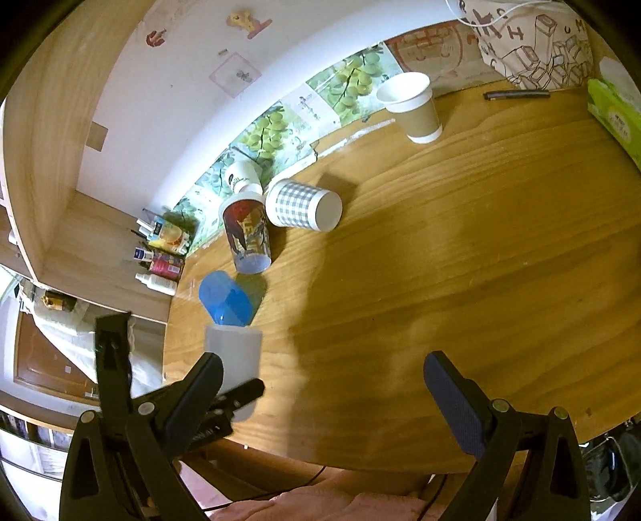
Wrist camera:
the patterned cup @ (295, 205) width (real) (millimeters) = 56
